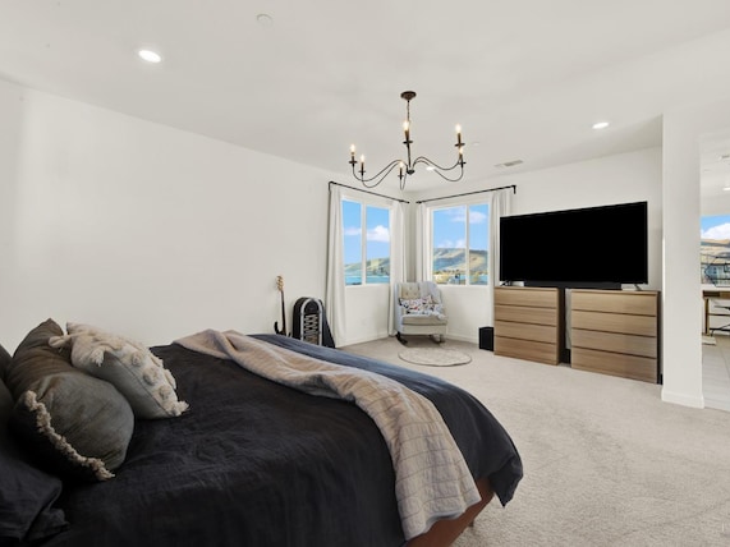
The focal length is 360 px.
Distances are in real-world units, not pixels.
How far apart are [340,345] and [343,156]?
2618 mm

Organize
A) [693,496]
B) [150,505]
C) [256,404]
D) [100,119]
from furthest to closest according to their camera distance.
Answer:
[100,119] > [693,496] > [256,404] > [150,505]

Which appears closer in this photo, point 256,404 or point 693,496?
point 256,404

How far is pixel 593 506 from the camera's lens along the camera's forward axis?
1831mm

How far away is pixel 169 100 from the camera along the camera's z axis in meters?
3.09

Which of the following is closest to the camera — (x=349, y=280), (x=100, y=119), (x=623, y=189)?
(x=100, y=119)

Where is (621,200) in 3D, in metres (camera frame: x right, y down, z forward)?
(3.13, -0.90, 4.50)

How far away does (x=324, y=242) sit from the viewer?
5.18 metres

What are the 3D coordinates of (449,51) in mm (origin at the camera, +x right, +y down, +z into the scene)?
(553, -1462, 2405)

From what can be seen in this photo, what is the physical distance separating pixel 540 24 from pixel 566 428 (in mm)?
2709

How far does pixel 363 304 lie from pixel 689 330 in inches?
152

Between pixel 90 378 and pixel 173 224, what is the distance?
3.04m

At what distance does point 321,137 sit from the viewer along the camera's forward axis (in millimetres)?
3943

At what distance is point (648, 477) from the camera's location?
2084 mm

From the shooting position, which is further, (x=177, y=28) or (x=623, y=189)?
(x=623, y=189)

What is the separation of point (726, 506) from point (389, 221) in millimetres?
5125

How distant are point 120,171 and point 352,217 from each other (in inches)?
125

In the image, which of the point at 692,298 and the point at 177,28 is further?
the point at 692,298

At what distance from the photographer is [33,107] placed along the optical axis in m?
2.91

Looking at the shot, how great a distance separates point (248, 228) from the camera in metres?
4.33

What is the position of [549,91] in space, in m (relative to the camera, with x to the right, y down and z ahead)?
(1.48, -1.46, 2.95)

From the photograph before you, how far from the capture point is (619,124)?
3.60 metres

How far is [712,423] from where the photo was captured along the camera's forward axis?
2.81 meters
